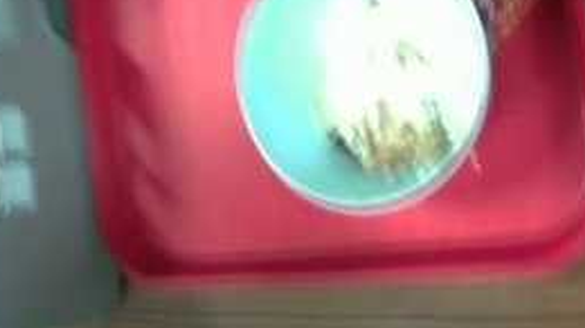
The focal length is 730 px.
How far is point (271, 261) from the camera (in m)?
0.39
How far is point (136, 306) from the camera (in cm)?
44.3
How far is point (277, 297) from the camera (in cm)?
39.5
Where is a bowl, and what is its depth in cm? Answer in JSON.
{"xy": [280, 46], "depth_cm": 35.2}
